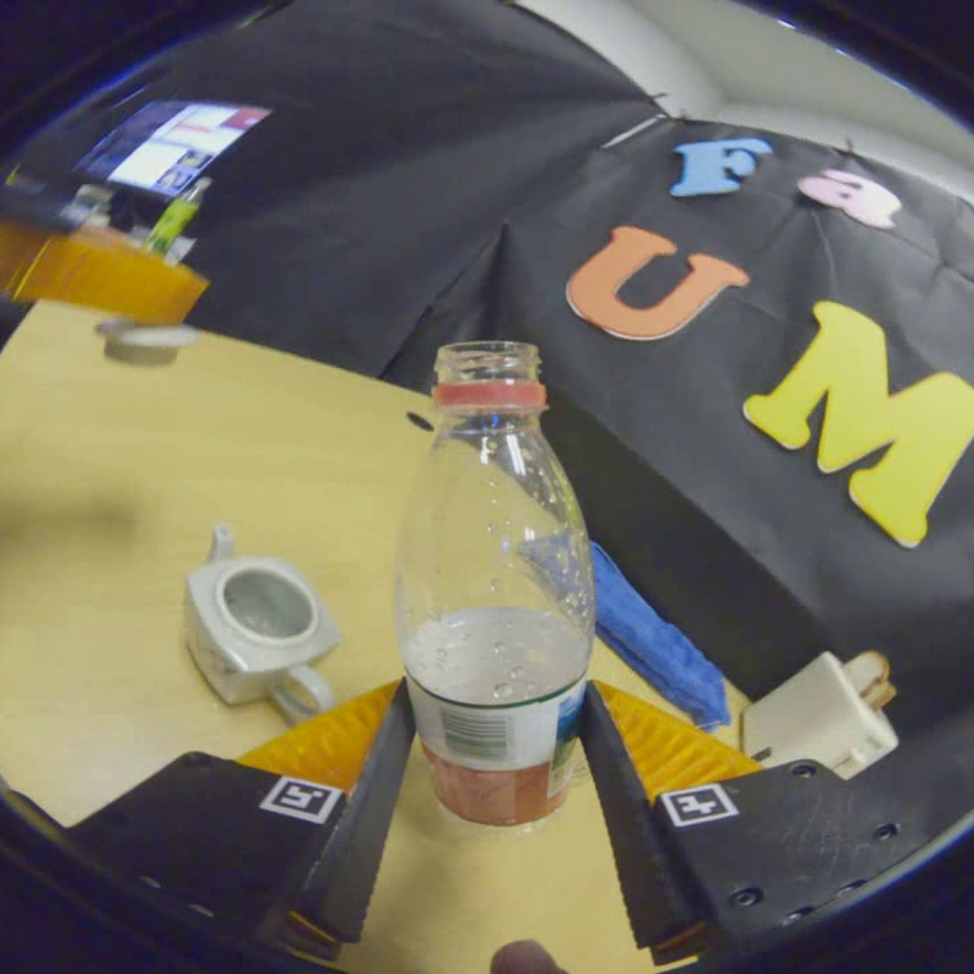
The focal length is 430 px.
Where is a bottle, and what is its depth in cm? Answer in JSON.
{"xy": [493, 570], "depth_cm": 10.1}
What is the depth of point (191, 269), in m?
0.72
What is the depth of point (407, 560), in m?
0.11
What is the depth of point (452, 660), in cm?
10.3
